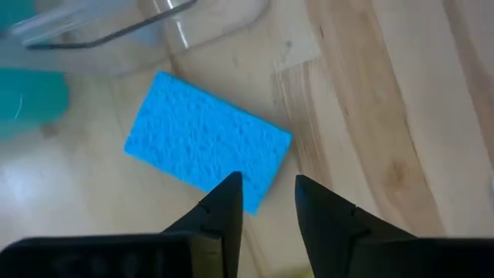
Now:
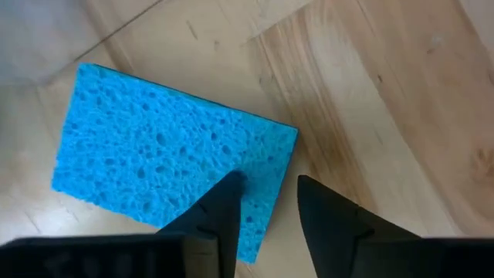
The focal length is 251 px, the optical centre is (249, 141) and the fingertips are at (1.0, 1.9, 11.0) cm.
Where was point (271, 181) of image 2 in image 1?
[272, 165]
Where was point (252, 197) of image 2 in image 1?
[259, 174]
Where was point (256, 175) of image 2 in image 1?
[263, 160]
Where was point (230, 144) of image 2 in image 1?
[250, 138]
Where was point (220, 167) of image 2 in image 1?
[241, 152]
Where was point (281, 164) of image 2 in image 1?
[280, 155]
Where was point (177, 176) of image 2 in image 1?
[212, 154]
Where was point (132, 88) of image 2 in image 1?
[191, 93]
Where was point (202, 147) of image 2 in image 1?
[232, 137]
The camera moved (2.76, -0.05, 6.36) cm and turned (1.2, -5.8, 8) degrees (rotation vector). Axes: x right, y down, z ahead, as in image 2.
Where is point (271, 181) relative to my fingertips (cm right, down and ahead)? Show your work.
Same point in image 1: (272, 165)
Lens distortion: small
Without the rotation = (272, 165) rotated by (-1.2, 5.8, -8) degrees = (302, 165)
Disparity in x = 302 - 271 = 31 px
Pixels from centre = 302 - 249 = 53 px
Depth = (focal length * move right - pixels from centre * move ahead) / disparity = (251 * 2.76 - 53 * 6.36) / 31 = (692.76 - 337.08) / 31 = 355.68 / 31 = 11.5 cm
Right of the camera = (x - centre x) * depth / focal length = (271 - 249) * 11.5 / 251 = 1.0 cm
Down from the camera = (y - centre y) * depth / focal length = (181 - 141) * 11.5 / 251 = 1.8 cm
From the fingertips = (right, down, depth) - fingertips = (1.0, 1.8, 11.5) - (1.0, 1.9, 11.0) = (0.0, -0.1, 0.5) cm
Would closing now pinch that exact spot? maybe
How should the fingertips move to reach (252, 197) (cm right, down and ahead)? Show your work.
Same point in image 1: (259, 174)
Lens distortion: small
Without the rotation = (259, 174) rotated by (-1.2, 5.8, -8) degrees = (290, 176)
Disparity in x = 290 - 252 = 38 px
Pixels from centre = 290 - 249 = 41 px
Depth = (focal length * move right - pixels from centre * move ahead) / disparity = (251 * 2.76 - 41 * 6.36) / 38 = (692.76 - 260.76) / 38 = 432 / 38 = 11.4 cm
Right of the camera = (x - centre x) * depth / focal length = (252 - 249) * 11.4 / 251 = 0.1 cm
Down from the camera = (y - centre y) * depth / focal length = (197 - 141) * 11.4 / 251 = 2.5 cm
From the fingertips = (right, down, depth) - fingertips = (0.1, 2.5, 11.4) - (1.0, 1.9, 11.0) = (-0.9, 0.6, 0.4) cm
Would closing now pinch that exact spot? yes
